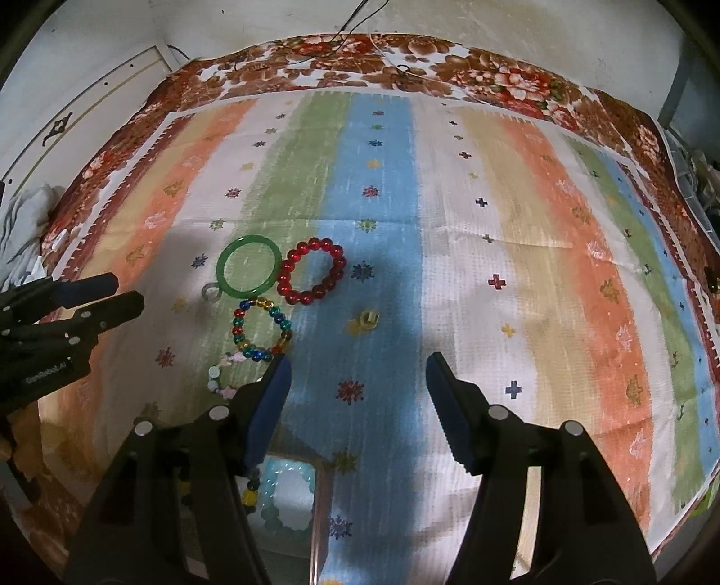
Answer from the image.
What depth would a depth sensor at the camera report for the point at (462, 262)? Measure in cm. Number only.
27.7
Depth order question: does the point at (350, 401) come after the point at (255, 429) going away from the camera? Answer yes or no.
yes
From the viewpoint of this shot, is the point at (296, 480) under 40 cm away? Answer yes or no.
yes
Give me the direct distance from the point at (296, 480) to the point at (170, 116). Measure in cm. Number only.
87.9
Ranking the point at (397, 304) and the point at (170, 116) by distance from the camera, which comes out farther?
point at (170, 116)
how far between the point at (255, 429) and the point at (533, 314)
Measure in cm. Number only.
27.2
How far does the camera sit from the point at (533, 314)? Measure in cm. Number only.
24.5
